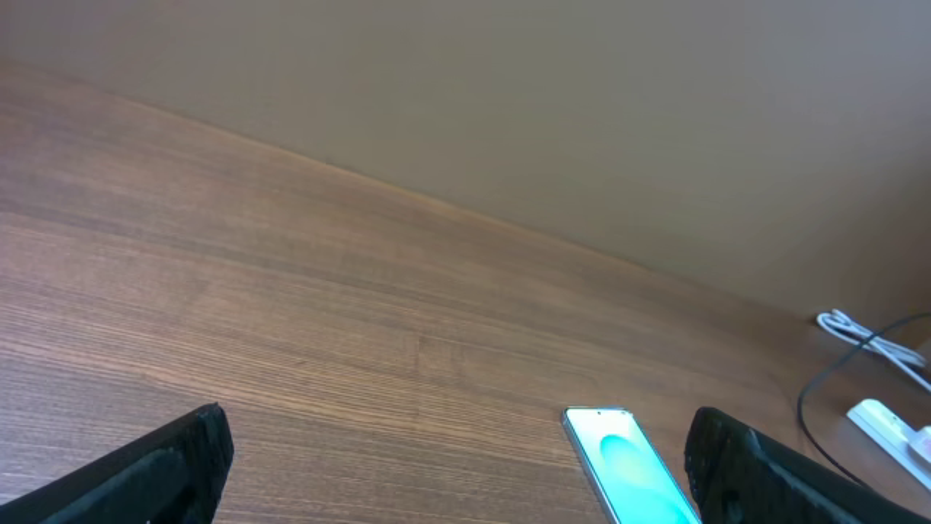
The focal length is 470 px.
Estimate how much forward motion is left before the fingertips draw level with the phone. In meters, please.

0.157 metres.

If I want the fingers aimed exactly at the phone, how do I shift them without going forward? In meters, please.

0.119 metres to the right, then 0.214 metres down.

